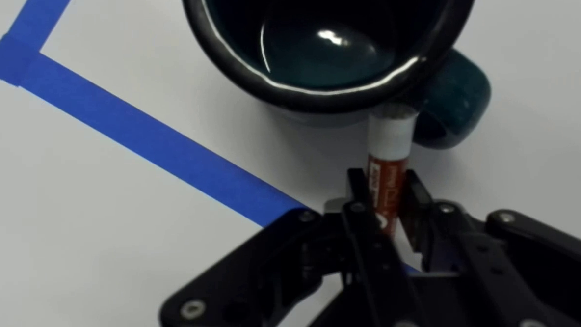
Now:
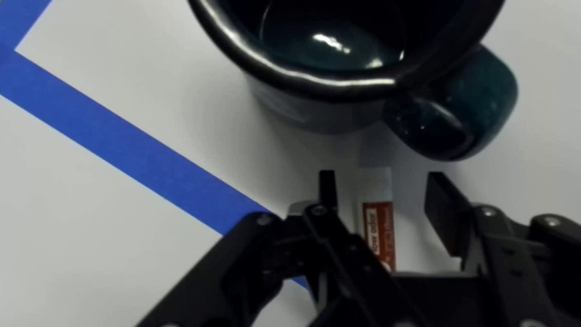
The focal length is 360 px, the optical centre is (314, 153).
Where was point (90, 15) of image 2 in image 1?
[105, 15]
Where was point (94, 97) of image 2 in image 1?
[113, 92]
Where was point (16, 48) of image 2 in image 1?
[41, 50]
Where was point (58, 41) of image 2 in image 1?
[78, 40]
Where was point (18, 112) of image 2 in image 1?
[47, 107]
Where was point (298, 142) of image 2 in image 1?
[301, 129]
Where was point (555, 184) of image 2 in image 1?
[543, 163]
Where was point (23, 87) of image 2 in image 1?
[50, 84]
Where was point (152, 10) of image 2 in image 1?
[162, 8]
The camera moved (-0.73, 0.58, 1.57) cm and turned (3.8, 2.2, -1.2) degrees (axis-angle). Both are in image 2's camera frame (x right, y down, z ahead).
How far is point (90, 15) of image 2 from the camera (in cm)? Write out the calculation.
Match in image 1: (105, 15)
Lens distortion: small
With the camera's turn undone = (105, 15) rotated by (-3.8, -2.2, 1.2) degrees = (94, 34)
Parallax in y = 34 − 15 = 19 px
Pixels from centre = 34 − 153 = -119 px
Depth = (focal length × move down − pixels from centre × move ahead) ÷ parallax = (360 × 0.58 − (-119) × 1.57) ÷ 19 = (208.8 − (-186.83)) ÷ 19 = 395.63 ÷ 19 = 20.8 cm
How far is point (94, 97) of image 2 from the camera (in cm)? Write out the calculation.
Match in image 1: (113, 92)
Lens distortion: small
With the camera's turn undone = (113, 92) rotated by (-3.8, -2.2, 1.2) degrees = (98, 111)
Parallax in y = 111 − 97 = 14 px
Pixels from centre = 111 − 153 = -42 px
Depth = (focal length × move down − pixels from centre × move ahead) ÷ parallax = (360 × 0.58 − (-42) × 1.57) ÷ 14 = (208.8 − (-65.94)) ÷ 14 = 274.74 ÷ 14 = 19.6 cm
